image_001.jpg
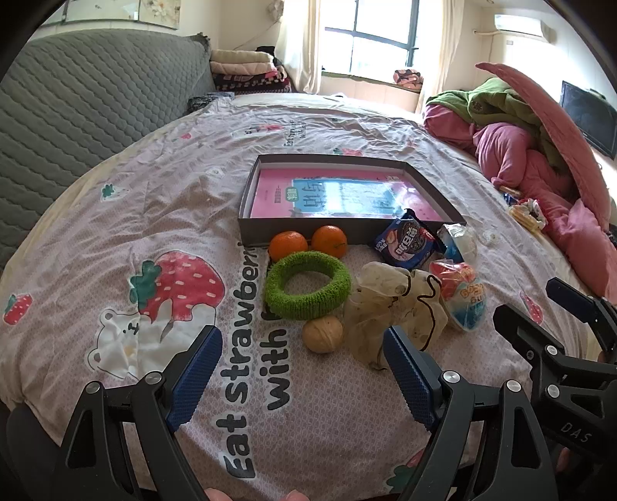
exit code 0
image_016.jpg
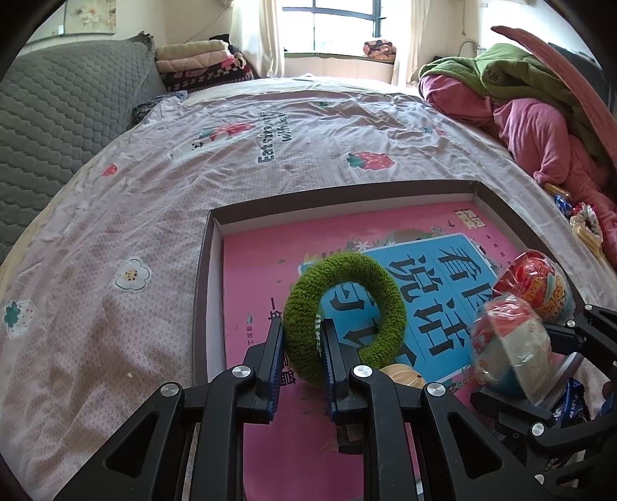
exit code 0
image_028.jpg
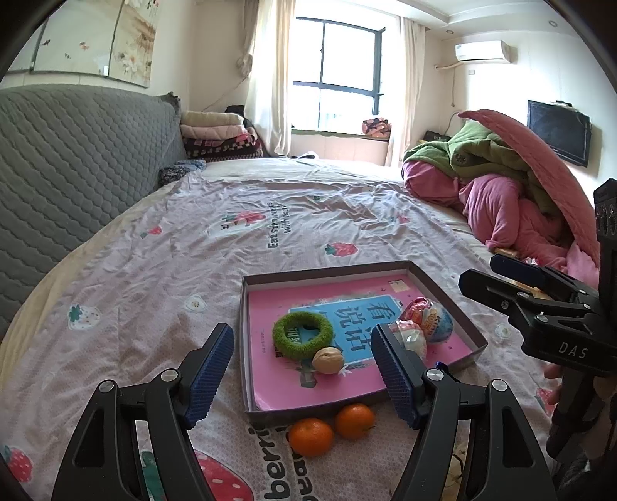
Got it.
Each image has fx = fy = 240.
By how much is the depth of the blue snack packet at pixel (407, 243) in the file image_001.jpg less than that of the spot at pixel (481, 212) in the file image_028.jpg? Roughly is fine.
365 mm.

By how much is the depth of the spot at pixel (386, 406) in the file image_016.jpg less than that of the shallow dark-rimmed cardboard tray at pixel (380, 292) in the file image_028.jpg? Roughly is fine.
323 mm.

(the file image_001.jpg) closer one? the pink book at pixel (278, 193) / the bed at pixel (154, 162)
The pink book.

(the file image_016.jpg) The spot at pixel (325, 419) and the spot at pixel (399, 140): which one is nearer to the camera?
The spot at pixel (325, 419).

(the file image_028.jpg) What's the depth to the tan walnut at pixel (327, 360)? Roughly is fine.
239 mm.

